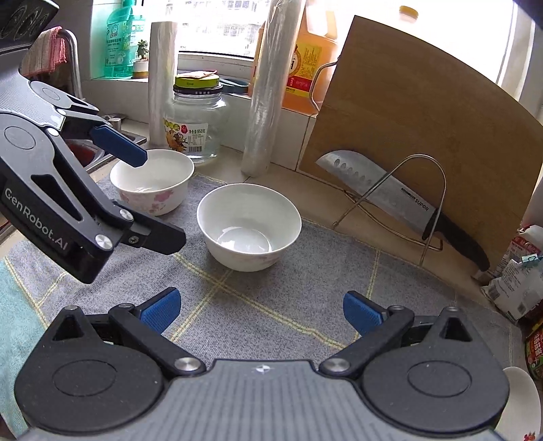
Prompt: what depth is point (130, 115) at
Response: roughly 53.6cm

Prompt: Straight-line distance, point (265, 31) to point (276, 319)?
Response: roughly 36.0cm

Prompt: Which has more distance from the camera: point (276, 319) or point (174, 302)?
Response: point (276, 319)

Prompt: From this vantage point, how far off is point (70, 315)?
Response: roughly 6.5cm

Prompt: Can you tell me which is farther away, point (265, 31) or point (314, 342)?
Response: point (265, 31)

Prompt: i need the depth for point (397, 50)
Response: roughly 23.3cm

